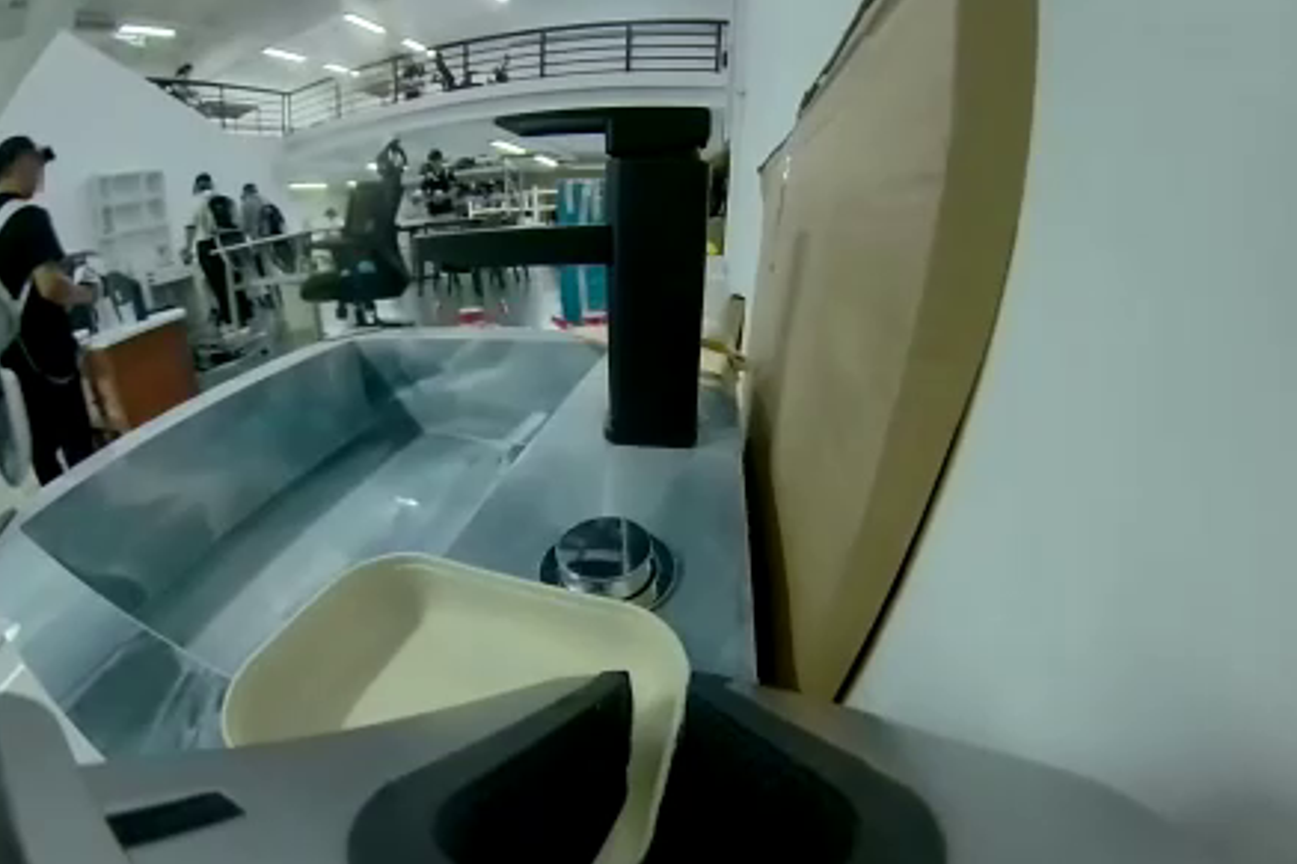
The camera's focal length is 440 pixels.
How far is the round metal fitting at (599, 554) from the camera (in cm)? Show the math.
True span ≈ 4.5 cm
Edges: (554, 545), (671, 569)
Span in pixels = √((671 − 554)² + (569 − 545)²) = 119 px
Depth = focal length × true span / span in pixels = 440 × 4.5 / 119 = 16.6 cm
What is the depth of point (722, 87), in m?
4.90
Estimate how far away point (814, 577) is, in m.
0.15
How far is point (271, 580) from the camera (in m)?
0.30
